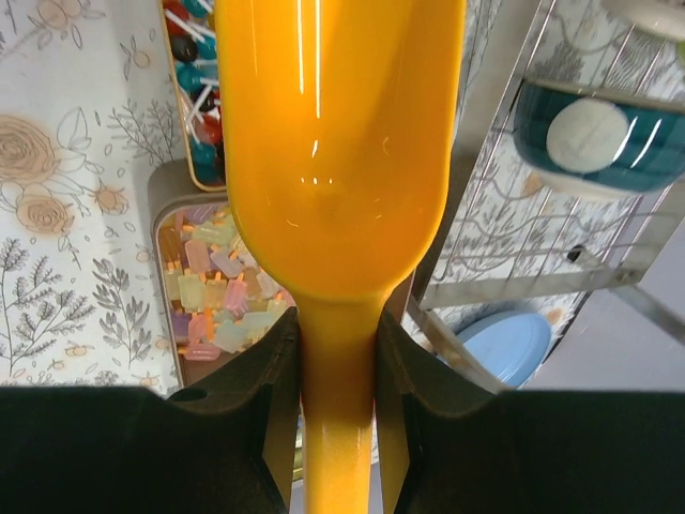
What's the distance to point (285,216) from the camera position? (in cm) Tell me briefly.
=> I'd say 11.7 cm.
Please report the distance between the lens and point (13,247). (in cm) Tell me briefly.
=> Its depth is about 26.2 cm.
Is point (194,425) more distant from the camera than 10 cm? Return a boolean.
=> false
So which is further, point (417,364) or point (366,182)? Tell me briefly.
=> The more distant is point (366,182).
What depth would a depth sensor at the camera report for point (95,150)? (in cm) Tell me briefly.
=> Roughly 24.8 cm from the viewpoint.
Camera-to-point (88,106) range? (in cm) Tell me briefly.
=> Approximately 23.4 cm.
